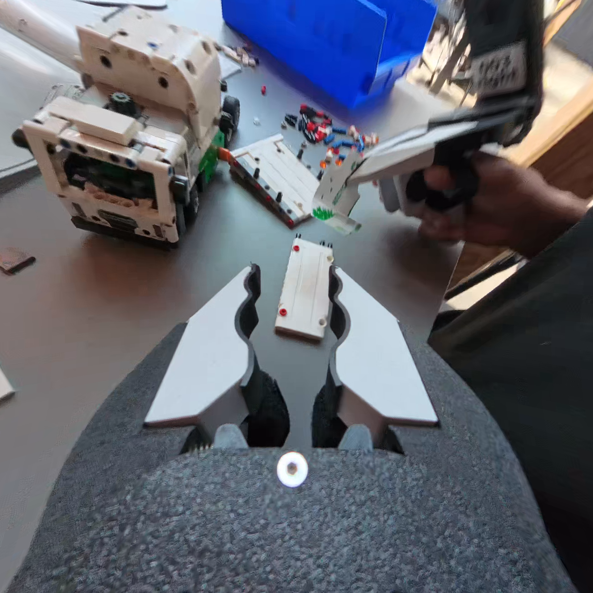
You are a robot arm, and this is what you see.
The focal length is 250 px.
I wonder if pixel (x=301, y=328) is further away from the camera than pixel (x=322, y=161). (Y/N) N.
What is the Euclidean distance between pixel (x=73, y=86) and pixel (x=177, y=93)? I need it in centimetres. 15.9 centimetres.
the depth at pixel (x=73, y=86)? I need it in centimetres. 22.5 centimetres.
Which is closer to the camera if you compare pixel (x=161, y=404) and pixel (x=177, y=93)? Pixel (x=161, y=404).
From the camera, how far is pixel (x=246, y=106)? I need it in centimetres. 31.5 centimetres.
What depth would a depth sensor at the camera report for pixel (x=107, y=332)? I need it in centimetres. 16.0 centimetres.
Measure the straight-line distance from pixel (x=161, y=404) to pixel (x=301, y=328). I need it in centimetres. 13.0 centimetres.
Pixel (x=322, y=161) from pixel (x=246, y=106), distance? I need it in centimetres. 12.5 centimetres.
